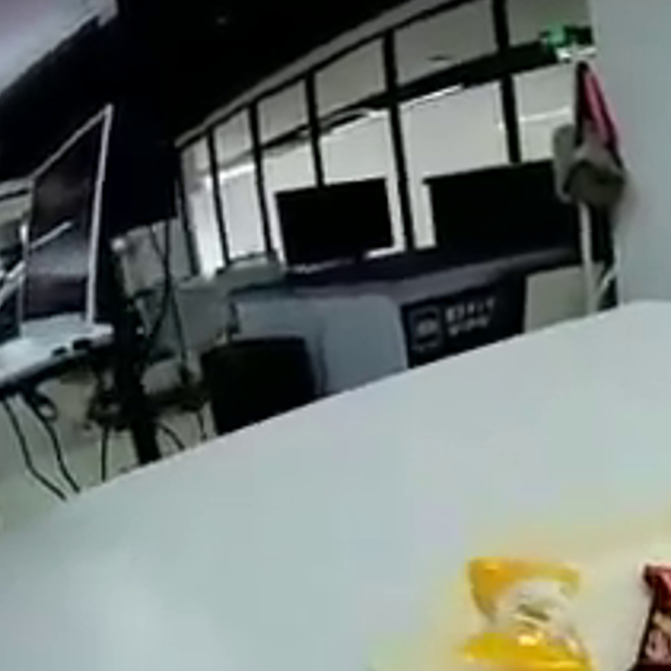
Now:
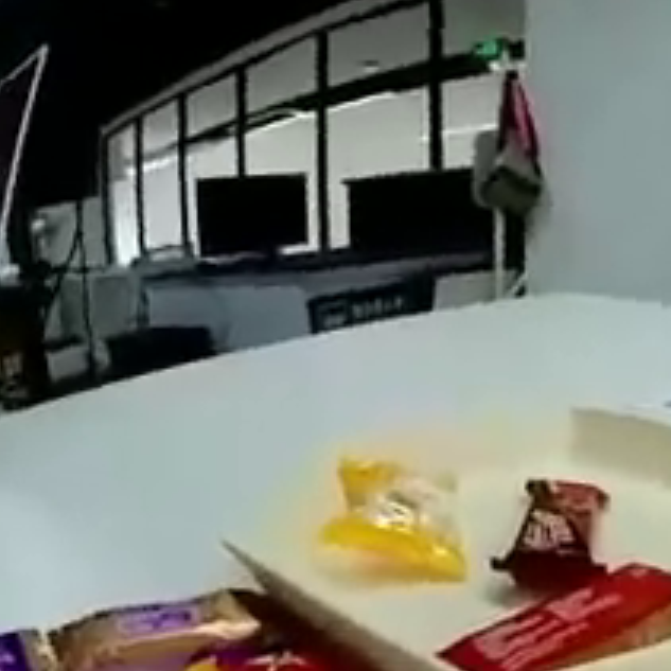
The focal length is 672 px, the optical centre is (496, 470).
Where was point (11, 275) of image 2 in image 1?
[102, 335]
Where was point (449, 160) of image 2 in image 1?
[528, 151]
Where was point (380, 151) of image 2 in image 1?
[457, 144]
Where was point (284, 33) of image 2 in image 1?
[348, 37]
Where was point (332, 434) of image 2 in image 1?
[446, 505]
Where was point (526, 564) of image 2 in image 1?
out of view
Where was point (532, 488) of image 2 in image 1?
[650, 579]
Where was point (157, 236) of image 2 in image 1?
[240, 244]
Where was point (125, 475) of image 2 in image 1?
[248, 555]
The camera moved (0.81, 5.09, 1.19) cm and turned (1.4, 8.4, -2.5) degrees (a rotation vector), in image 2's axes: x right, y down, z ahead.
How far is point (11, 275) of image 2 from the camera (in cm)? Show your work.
Same point in image 1: (102, 335)
Lens distortion: too large to triangulate
Depth by eye ≈ 52.4 cm
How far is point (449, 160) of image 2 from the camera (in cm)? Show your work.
Same point in image 1: (528, 151)
Lens distortion: too large to triangulate
Depth by eye ≈ 354.7 cm
